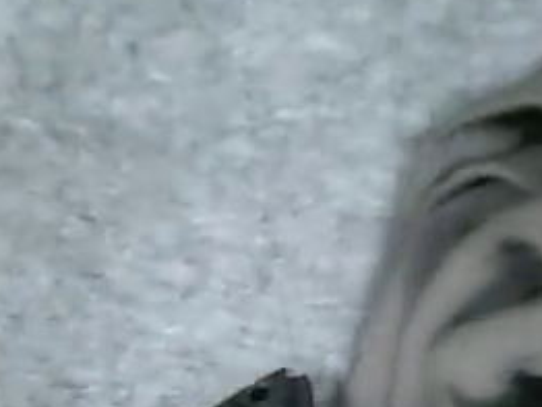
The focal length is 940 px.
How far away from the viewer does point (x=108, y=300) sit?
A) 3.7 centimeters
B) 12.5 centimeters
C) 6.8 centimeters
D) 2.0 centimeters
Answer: B) 12.5 centimeters
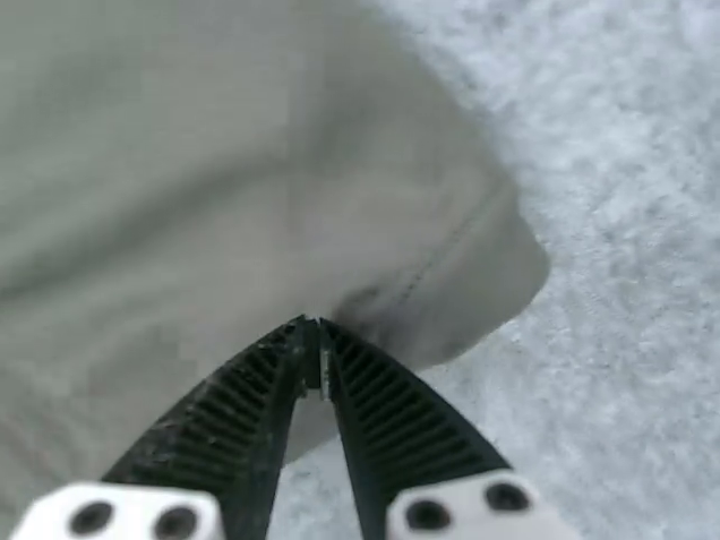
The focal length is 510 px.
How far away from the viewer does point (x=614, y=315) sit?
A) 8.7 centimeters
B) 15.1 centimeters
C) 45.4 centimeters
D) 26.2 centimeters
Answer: B) 15.1 centimeters
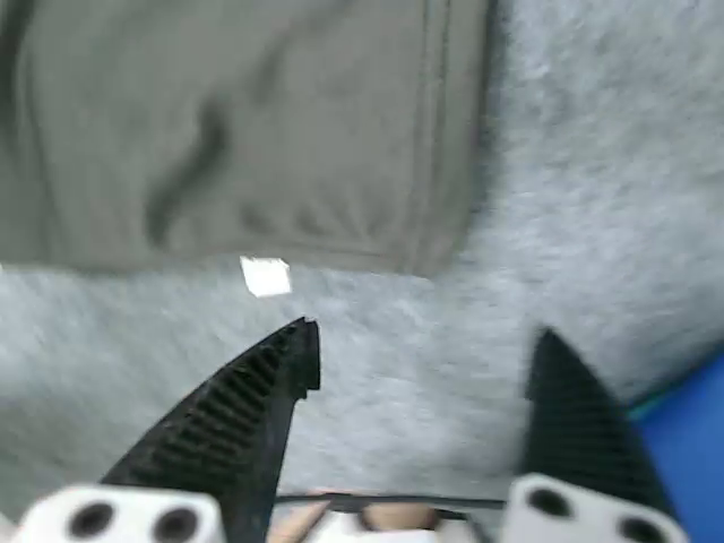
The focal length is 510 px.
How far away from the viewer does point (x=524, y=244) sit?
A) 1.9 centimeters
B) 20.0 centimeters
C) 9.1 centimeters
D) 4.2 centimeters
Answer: B) 20.0 centimeters
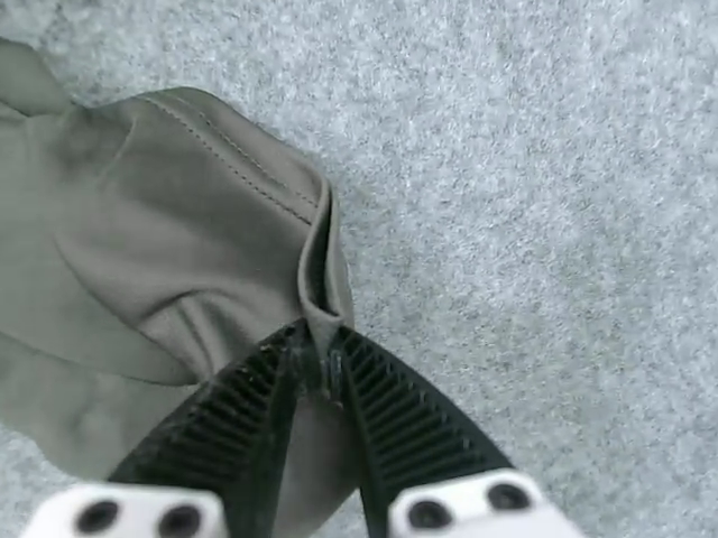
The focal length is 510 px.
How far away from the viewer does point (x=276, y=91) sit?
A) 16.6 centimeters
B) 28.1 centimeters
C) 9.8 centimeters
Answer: A) 16.6 centimeters
